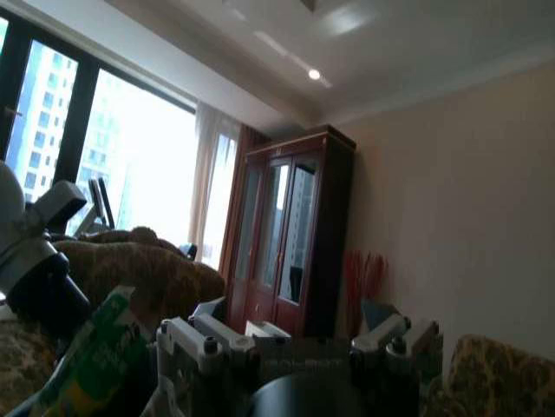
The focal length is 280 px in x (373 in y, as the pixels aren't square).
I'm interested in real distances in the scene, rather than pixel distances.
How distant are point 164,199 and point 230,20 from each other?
2026 mm

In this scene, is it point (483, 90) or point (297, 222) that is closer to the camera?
point (483, 90)

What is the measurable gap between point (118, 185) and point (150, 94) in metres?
0.987

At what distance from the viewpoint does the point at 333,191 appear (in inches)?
107.03

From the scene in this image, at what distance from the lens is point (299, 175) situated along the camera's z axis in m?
2.912

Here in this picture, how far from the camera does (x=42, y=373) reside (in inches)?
36.80

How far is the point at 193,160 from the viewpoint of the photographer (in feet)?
12.435

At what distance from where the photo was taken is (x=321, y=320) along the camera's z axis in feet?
8.616

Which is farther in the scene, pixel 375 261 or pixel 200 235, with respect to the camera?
pixel 200 235

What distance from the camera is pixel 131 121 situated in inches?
139.95

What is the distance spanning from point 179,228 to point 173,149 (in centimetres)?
80.5

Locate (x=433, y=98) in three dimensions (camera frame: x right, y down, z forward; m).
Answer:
(1.268, -0.705, 2.338)

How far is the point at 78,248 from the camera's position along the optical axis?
4.363 feet

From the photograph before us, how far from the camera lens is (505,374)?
1.450 metres

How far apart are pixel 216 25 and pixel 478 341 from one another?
2741mm

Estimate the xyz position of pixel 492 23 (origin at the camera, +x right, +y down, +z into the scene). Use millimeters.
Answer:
(1401, -937, 1864)

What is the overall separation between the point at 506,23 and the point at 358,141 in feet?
4.281

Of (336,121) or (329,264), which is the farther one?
(336,121)

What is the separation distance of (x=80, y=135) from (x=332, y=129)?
2883mm

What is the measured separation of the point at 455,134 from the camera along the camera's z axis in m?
2.153

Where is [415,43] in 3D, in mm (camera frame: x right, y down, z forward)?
(1058, -986, 2203)

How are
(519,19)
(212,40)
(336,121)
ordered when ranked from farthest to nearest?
(336,121)
(212,40)
(519,19)

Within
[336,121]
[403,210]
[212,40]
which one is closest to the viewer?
[403,210]
